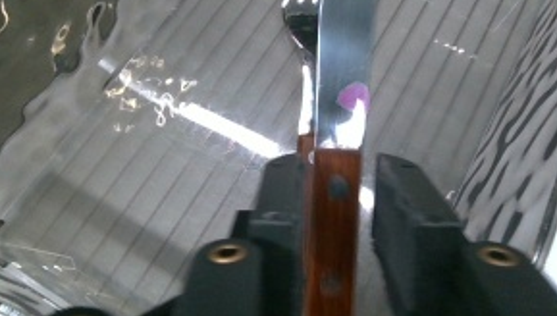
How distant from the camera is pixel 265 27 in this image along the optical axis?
19.1 cm

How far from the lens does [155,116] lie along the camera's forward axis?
0.177 metres

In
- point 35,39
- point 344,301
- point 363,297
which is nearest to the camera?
point 344,301

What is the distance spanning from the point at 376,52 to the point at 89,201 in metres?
0.136

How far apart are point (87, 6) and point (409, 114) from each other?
13.1cm

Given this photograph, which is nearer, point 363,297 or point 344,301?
point 344,301

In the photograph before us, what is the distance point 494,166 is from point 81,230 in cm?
15.5

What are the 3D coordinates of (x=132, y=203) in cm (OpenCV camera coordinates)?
(-5.7, 1.8, 16.7)

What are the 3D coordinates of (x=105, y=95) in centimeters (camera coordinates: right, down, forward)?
(-7.3, -2.6, 18.0)

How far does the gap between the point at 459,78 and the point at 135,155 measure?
14.3cm

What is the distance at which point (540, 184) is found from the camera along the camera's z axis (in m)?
0.101

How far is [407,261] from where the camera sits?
7.2cm

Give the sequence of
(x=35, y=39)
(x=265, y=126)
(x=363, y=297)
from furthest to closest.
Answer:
(x=265, y=126) > (x=363, y=297) > (x=35, y=39)

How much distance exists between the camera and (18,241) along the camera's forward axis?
6.44 inches

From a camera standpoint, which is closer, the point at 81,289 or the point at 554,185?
the point at 554,185

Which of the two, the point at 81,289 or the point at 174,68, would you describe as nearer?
the point at 81,289

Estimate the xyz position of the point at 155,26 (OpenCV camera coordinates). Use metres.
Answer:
(-0.054, -0.059, 0.188)

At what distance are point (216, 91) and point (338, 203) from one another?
0.104m

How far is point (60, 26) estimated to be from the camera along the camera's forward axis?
0.465 ft

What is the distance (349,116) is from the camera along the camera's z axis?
91mm

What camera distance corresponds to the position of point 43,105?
15.3 centimetres

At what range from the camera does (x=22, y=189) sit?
0.550ft
